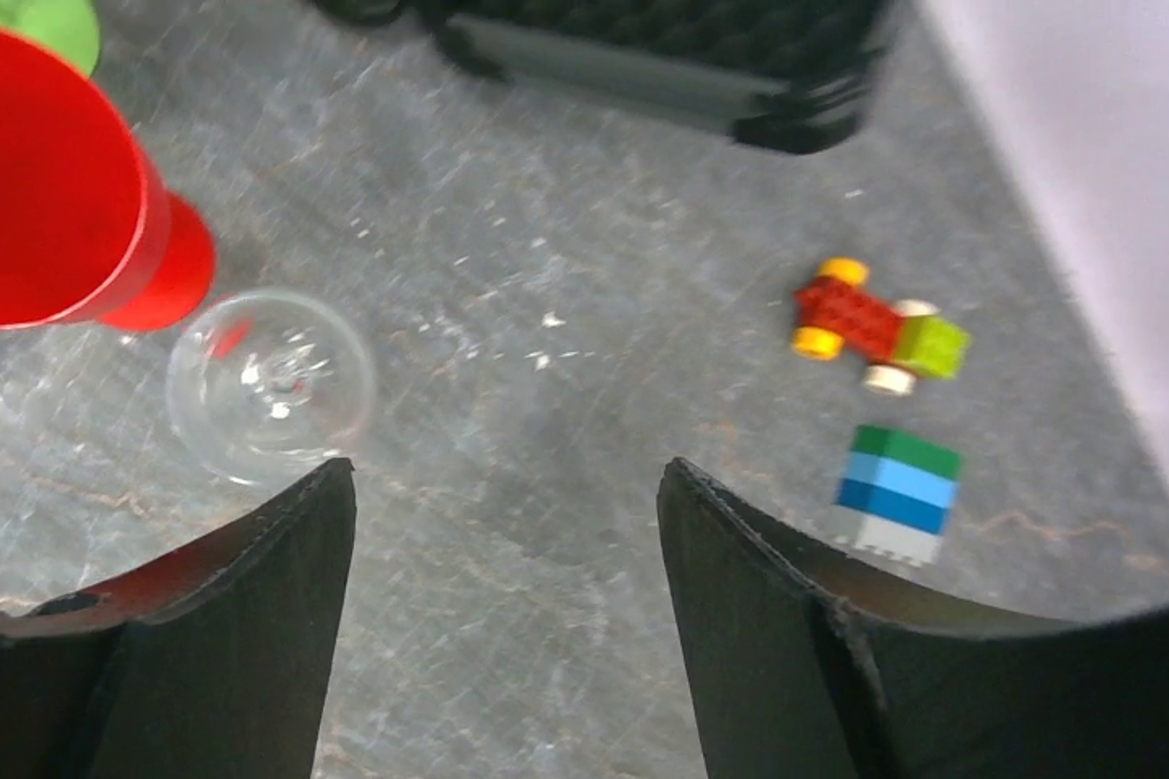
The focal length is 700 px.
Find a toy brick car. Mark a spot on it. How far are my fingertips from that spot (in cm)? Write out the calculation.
Where the fingertips would meet: at (507, 470), depth ≈ 15.0 cm
Toy brick car: at (911, 344), depth ≈ 44.4 cm
Forward = object depth − fingertip depth = 44.4 − 15.0 = 29.4 cm
Right of the fingertips ≈ 25.4 cm
Down from the fingertips ≈ -4.7 cm
Total distance = √(forward² + right² + down²) = √(29.4² + 25.4² + (-4.7)²) = 39.1 cm
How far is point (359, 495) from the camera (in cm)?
39.0
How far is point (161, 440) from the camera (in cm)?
35.9
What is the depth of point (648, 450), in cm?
43.8
